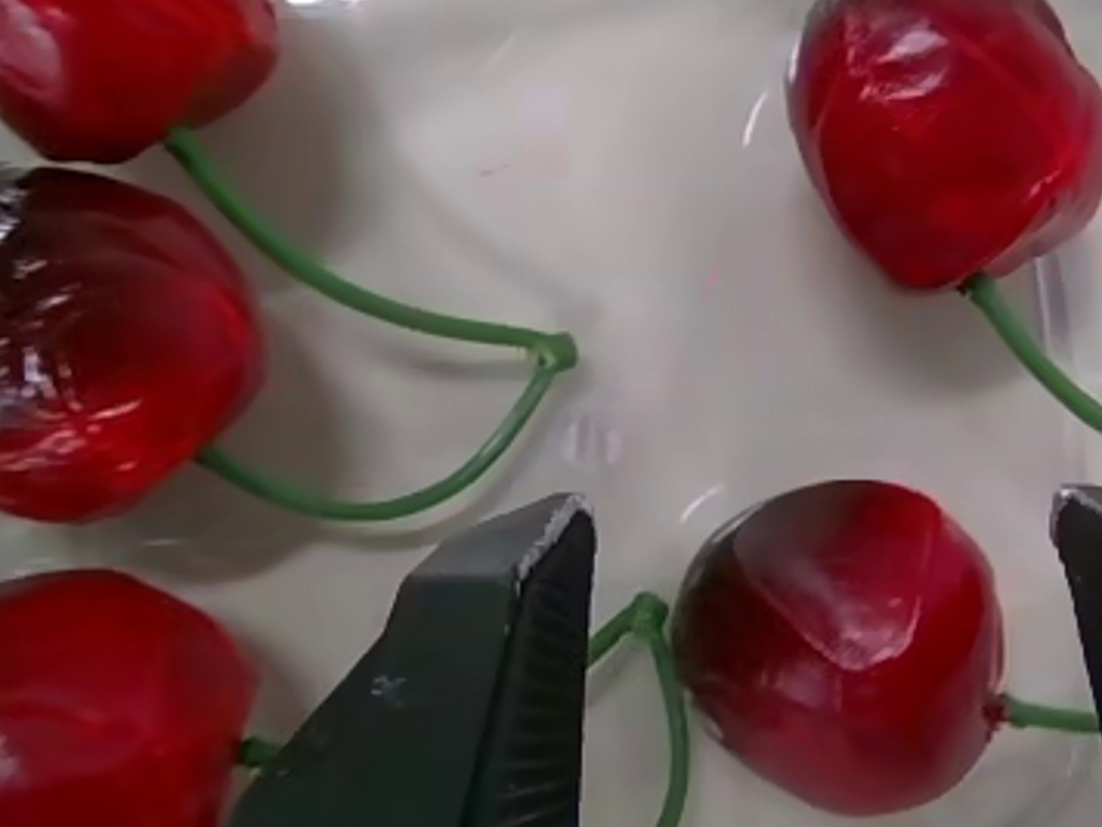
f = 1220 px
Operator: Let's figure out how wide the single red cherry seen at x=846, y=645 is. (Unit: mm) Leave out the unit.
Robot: 28
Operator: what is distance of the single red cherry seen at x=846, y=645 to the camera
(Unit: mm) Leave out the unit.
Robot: 99
